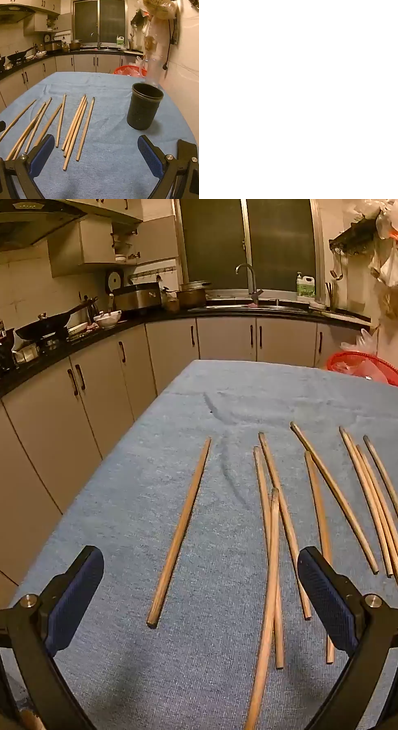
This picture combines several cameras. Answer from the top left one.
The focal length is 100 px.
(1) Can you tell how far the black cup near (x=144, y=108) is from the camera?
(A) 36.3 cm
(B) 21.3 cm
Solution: B
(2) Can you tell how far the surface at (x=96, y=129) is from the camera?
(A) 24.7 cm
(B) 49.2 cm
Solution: A
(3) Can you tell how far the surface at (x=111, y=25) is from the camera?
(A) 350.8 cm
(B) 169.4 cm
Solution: B
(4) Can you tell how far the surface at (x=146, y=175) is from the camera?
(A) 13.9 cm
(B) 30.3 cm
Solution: A
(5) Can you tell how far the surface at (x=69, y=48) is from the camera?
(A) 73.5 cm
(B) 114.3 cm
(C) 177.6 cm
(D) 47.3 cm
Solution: C
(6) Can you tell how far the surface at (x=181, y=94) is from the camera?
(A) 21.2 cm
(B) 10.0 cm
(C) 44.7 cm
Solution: C
